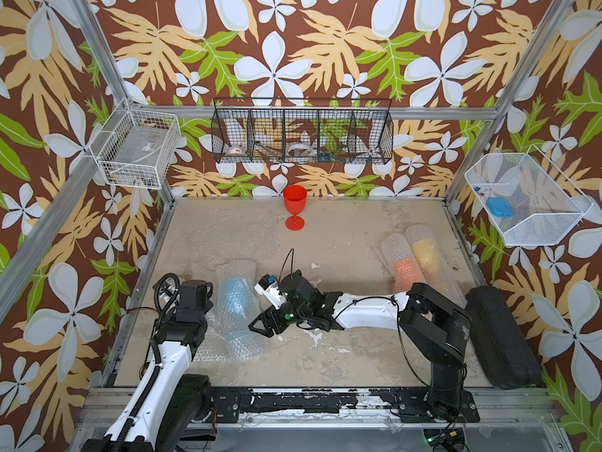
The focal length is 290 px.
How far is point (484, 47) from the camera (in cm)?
81.3
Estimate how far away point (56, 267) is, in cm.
67.1
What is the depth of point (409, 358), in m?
0.84
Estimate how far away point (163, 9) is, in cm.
74.8
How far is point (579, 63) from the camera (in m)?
0.69
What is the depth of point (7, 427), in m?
0.55
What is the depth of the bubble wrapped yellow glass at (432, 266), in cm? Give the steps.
Physical size: about 9.5 cm
Opposite edges: (419, 272), (446, 259)
Size in pixels = sqrt((446 - 419)^2 + (272 - 259)^2) = 30 px
Distance = focal length * physical size / size in pixels = 290 * 9.5 / 30 = 91.8 cm
